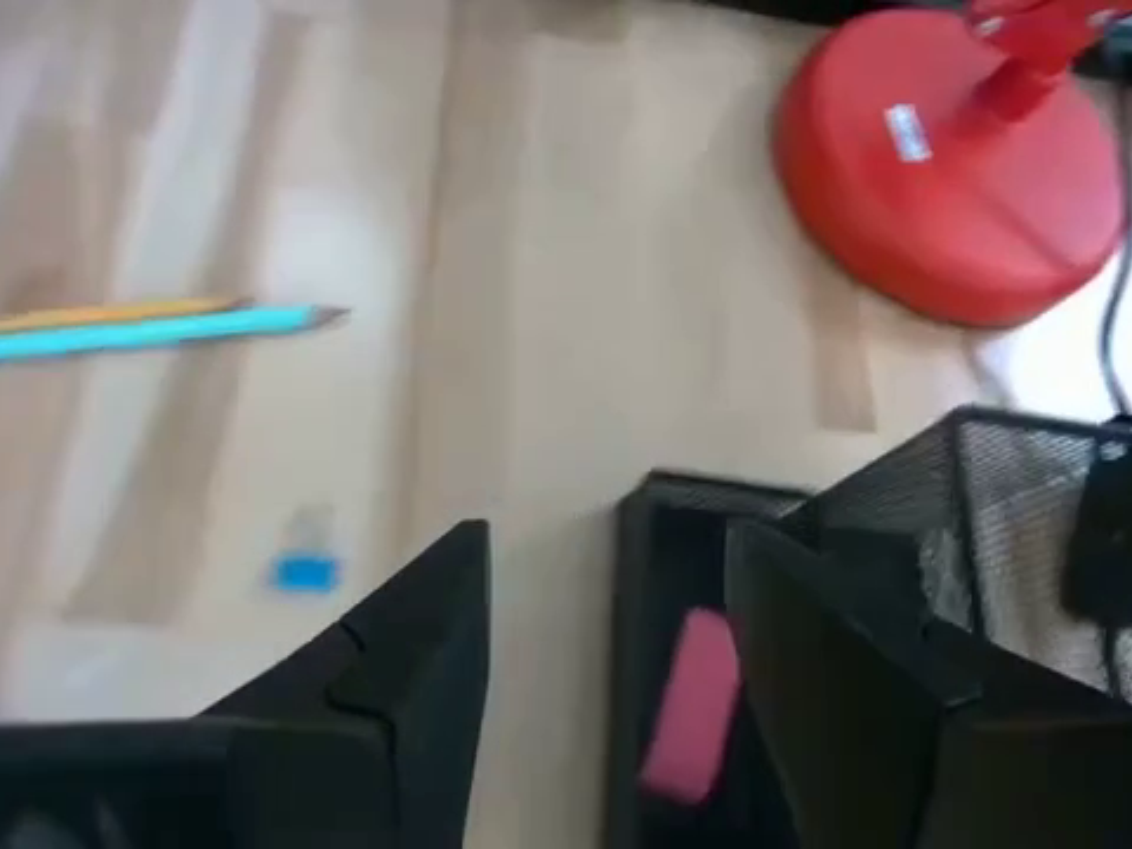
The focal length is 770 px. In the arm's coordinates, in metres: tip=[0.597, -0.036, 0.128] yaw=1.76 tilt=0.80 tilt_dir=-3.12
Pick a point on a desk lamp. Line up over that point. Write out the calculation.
Desk lamp: pixel (958, 154)
Going straight down, the gripper lands at: (521, 667)
Gap right in the picture ≈ 0.163 m
Gap up in the picture ≈ 0.191 m
Picture right, in the arm's axes = (cos(yaw), sin(yaw)) = (cos(1.76), sin(1.76)) = (-0.188, 0.982)
Picture up, in the arm's axes = (-sin(yaw), cos(yaw)) = (-0.982, -0.188)
Move = gap right × picture right + gap up × picture up = 0.163 × (-0.188, 0.982) + 0.191 × (-0.982, -0.188) = (-0.218, 0.124) m
Goal = tip + move = (0.597, -0.036) + (-0.218, 0.124) = (0.379, 0.088) m
Length of the move = √((-0.218)² + 0.124²) = 0.251 m
Lined up already (within 0.02 m)? 0.251 ≥ 0.02, so no
